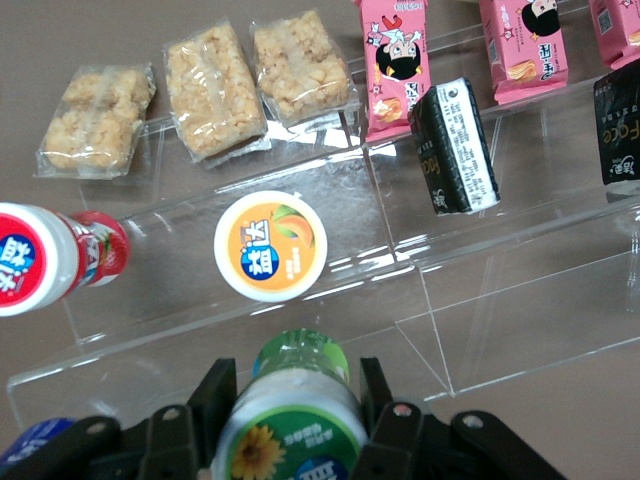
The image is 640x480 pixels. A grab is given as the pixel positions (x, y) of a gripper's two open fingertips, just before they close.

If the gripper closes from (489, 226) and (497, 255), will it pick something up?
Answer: Yes

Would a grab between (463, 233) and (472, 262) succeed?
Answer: No

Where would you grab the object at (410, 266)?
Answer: [[465, 271], [480, 224]]

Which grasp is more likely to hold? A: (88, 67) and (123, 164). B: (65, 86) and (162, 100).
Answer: B

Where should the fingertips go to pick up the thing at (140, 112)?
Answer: [[58, 97], [154, 136]]

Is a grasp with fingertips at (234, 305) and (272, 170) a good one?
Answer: Yes

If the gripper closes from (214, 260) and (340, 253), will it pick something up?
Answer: Yes

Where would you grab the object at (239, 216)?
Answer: [[250, 180], [302, 307]]

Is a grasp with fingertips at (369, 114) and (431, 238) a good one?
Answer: No

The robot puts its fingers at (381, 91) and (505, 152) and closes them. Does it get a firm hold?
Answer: Yes

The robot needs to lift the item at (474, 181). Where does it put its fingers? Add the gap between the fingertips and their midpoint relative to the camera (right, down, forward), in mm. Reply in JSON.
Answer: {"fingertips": [[418, 92], [474, 218]], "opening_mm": 87, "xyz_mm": [77, -54, 243]}

